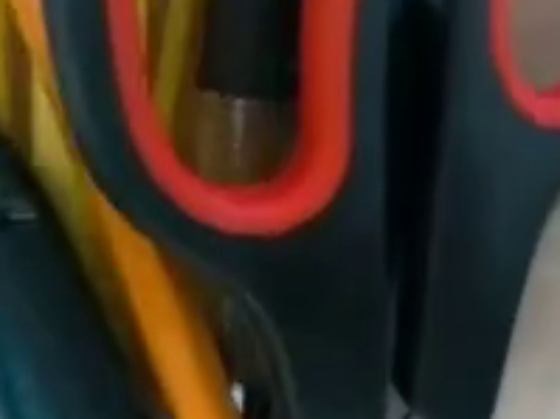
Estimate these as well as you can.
| far object the point at x=527, y=23 vs the point at x=344, y=9 | the point at x=527, y=23 |
| camera range to the point at x=451, y=119 | 10 cm |
| depth reading for the point at x=431, y=274 | 10 cm |
| depth to the point at x=547, y=57 | 11 cm |
